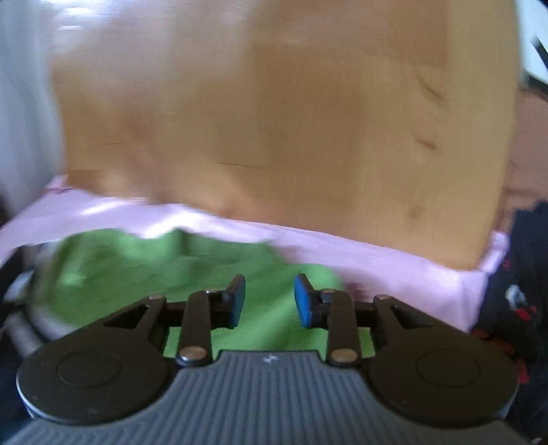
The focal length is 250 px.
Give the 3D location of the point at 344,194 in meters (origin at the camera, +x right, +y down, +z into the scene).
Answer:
(0.083, -0.032, 0.278)

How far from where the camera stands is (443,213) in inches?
9.16

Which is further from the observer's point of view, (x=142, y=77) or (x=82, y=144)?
(x=82, y=144)

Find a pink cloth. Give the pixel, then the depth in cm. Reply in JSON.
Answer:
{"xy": [394, 270], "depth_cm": 20.9}

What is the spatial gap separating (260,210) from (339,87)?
0.162 meters

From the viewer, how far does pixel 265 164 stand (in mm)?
301

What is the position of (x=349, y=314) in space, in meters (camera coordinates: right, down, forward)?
(0.026, 0.030, 0.078)

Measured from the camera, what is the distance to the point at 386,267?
213 mm

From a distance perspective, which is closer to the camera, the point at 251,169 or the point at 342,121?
the point at 342,121

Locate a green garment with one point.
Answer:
(192,274)

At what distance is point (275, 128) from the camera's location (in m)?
0.272

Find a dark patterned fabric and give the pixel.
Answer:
(514, 291)

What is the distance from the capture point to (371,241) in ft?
0.832

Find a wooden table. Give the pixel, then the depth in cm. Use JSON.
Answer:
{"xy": [274, 120], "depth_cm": 26.7}

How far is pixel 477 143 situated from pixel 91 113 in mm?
592

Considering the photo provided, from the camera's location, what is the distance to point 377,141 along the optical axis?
23.3 centimetres

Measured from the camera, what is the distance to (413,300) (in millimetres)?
179

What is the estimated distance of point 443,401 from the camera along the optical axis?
0.112 ft

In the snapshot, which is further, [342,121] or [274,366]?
[342,121]

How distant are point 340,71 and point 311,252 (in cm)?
17.8

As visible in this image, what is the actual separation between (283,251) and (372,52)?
20.8 cm
